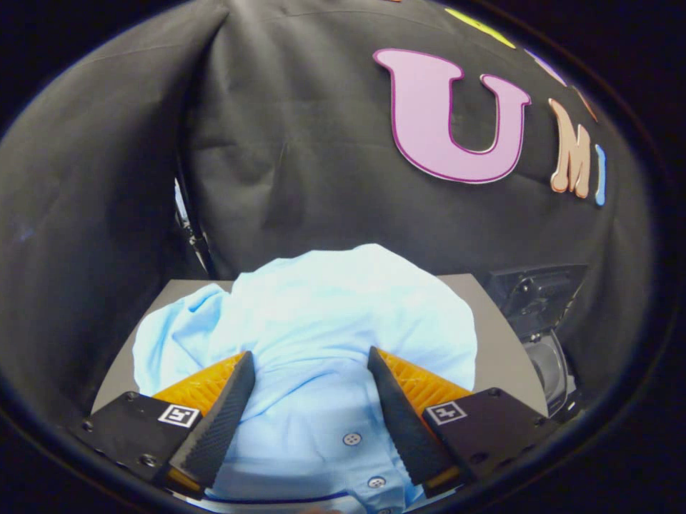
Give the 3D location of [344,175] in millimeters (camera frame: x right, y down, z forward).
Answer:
(6, -154, 364)

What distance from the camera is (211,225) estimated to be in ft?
1.147

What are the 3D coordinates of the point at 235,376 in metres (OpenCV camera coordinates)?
(-0.056, 0.073, 0.099)

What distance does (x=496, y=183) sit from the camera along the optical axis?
367 millimetres

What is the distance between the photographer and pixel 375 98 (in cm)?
27.9

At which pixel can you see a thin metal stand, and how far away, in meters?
[196, 243], 0.346 meters

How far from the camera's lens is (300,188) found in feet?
1.185

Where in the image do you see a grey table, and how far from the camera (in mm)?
(497, 335), 180 mm

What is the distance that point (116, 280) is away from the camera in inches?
7.31

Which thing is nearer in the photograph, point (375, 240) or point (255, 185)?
point (255, 185)

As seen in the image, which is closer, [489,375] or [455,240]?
[489,375]

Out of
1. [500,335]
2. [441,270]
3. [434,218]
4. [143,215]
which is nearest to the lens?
[500,335]

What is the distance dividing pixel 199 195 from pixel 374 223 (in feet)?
1.022

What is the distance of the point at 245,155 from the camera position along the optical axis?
29.8 cm

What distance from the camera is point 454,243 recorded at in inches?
18.19

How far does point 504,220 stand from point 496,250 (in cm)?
9.0

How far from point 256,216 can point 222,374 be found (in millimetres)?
312

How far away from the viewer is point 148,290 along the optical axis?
243mm

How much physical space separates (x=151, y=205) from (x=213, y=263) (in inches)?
7.20

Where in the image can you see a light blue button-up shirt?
(311, 315)
